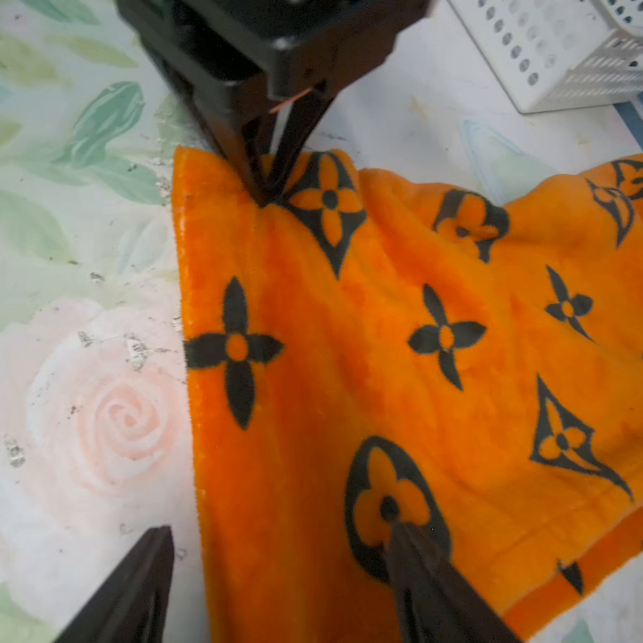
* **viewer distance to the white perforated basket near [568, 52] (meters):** 0.295
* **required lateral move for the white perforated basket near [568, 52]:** right
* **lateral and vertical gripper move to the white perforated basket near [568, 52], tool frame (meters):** right: 0.241, up: 0.147
